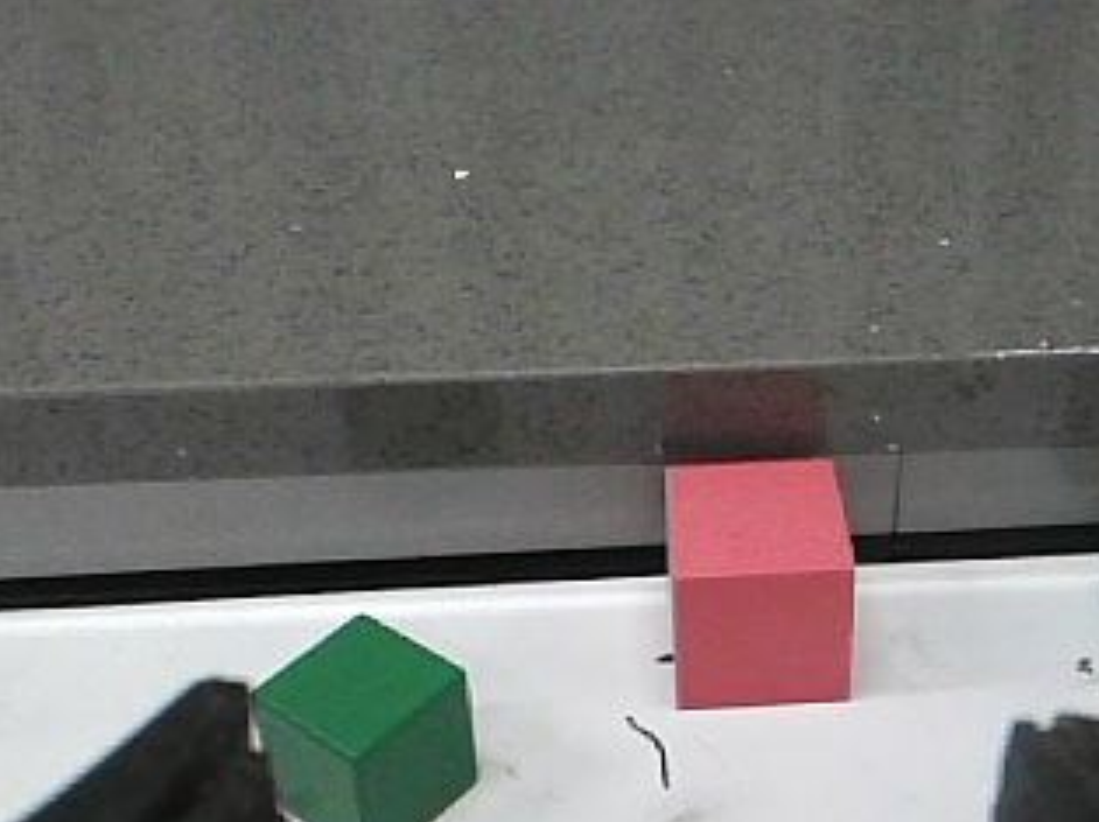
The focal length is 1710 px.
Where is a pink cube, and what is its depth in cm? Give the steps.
Pixel: (754, 526)
Endpoints: (756, 465), (768, 702)
Size in the image = √((768 − 756)² + (702 − 465)²) = 237 px
Actual size ≈ 8.0 cm
Distance from the camera = focal length × actual size ÷ size in the image = 1710 × 8.0 ÷ 237 = 57.7 cm
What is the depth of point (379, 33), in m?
0.825
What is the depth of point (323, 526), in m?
0.627
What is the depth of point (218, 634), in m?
0.619
